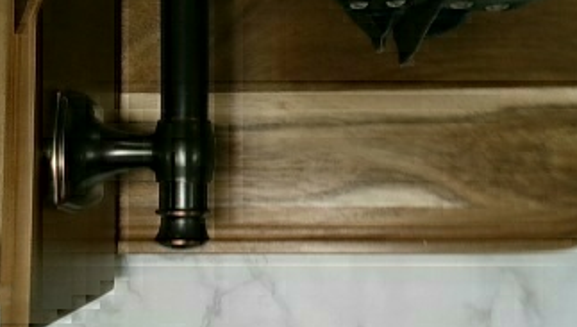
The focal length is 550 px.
Say the depth of the spot at pixel (467, 83). (Unit: centimetres)
=> 31.1 centimeters.
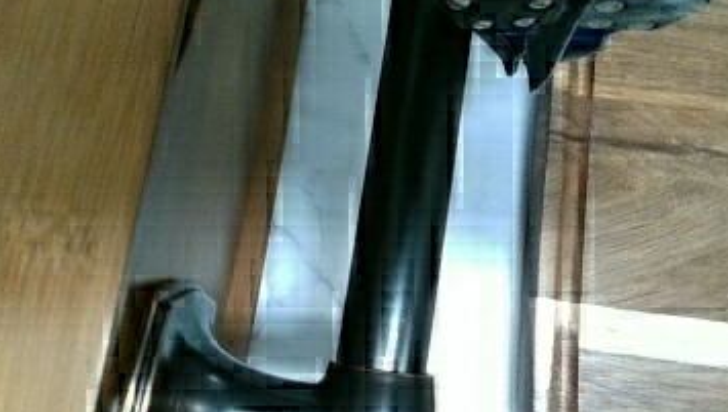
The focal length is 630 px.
Say the depth of the spot at pixel (482, 171). (Unit: centimetres)
=> 22.4 centimeters.
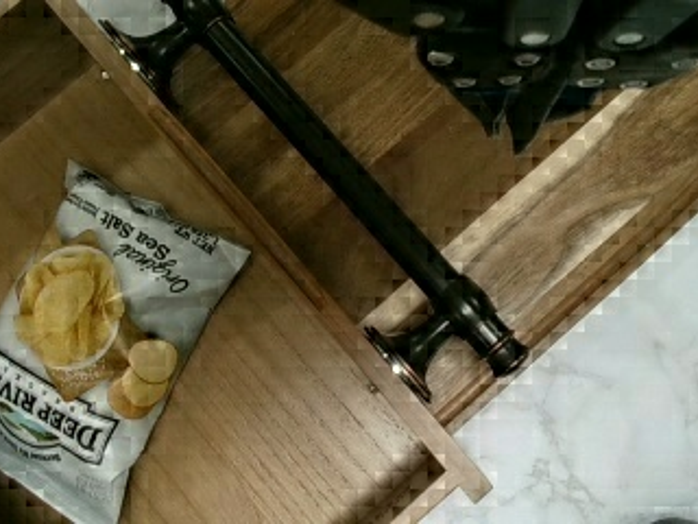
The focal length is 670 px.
Say the depth of the spot at pixel (99, 387). (Unit: centimetres)
=> 38.1 centimeters.
